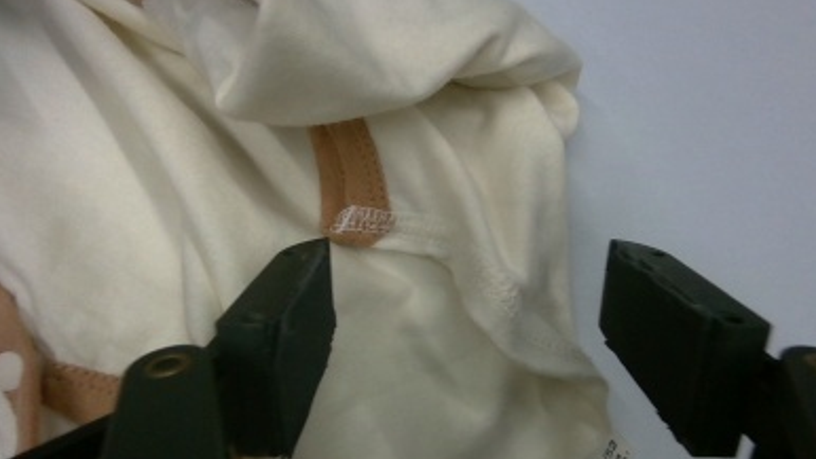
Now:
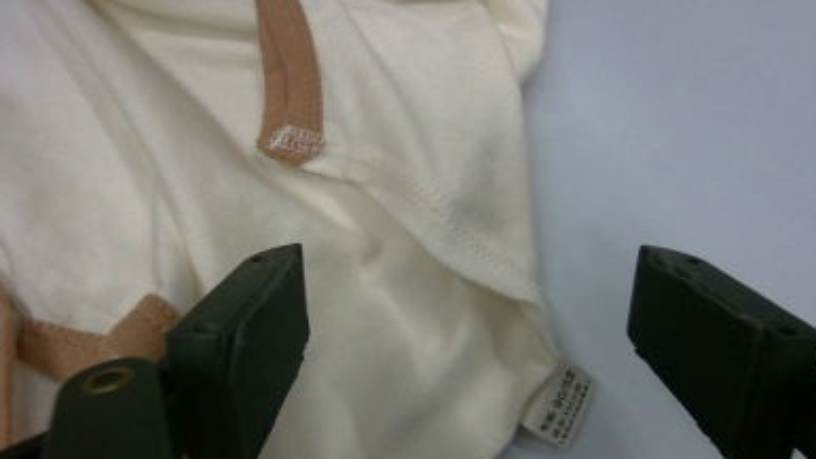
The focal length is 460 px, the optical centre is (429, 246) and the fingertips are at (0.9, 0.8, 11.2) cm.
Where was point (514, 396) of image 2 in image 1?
out of view
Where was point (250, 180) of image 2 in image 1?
[282, 223]
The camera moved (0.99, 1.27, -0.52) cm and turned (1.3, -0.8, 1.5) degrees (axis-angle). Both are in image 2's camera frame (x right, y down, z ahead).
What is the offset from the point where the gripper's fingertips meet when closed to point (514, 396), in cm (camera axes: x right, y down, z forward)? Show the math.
In image 1: out of view, so can't triangulate
Depth ≈ 10.3 cm
Right of the camera = (x - centre x) * depth / focal length = (514 - 429) * 10.3 / 460 = 1.9 cm
Down from the camera = (y - centre y) * depth / focal length = (396 - 246) * 10.3 / 460 = 3.4 cm
From the fingertips = (right, down, depth) - fingertips = (1.9, 3.4, 10.3) - (0.9, 0.8, 11.2) = (1.0, 2.6, -0.9) cm
Between the fingers? no
